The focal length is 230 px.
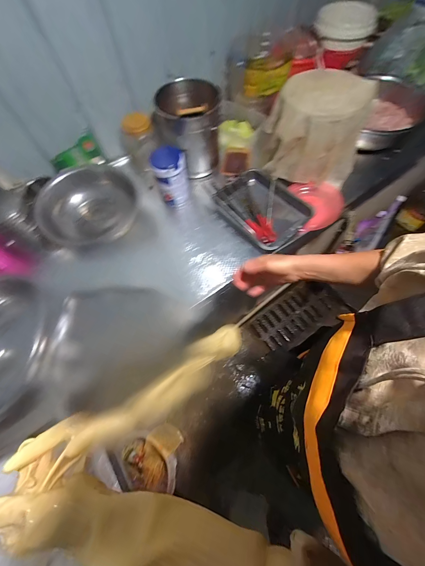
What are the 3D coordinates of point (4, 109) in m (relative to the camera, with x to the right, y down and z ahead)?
(-0.690, -0.575, 0.748)

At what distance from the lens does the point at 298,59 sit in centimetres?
91.5

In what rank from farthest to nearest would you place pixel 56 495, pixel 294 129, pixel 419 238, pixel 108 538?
pixel 294 129 → pixel 419 238 → pixel 56 495 → pixel 108 538

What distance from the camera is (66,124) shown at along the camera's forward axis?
2.832ft

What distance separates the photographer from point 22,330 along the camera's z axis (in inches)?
30.31

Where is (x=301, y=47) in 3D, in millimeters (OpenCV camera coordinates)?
(370, -983, 939)

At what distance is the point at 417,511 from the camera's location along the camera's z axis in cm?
14.4

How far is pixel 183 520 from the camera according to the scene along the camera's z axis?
257 millimetres

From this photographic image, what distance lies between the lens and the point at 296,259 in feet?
1.480

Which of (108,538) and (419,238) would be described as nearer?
(108,538)

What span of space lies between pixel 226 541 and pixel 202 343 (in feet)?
1.048

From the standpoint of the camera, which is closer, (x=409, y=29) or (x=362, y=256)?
(x=362, y=256)

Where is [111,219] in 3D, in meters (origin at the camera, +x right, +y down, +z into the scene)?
(-0.432, -0.270, 0.965)

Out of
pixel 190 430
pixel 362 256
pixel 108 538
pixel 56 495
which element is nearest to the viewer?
pixel 108 538

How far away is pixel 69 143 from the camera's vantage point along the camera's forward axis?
2.992 ft

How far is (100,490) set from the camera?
0.279 meters

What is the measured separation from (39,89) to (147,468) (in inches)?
58.05

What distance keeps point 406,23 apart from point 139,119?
0.970m

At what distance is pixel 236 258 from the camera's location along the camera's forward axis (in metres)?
0.825

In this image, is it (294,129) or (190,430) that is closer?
(294,129)

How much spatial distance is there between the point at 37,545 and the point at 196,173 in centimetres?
104.9

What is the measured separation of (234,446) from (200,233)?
112.2 cm

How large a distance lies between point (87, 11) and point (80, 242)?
0.698 metres
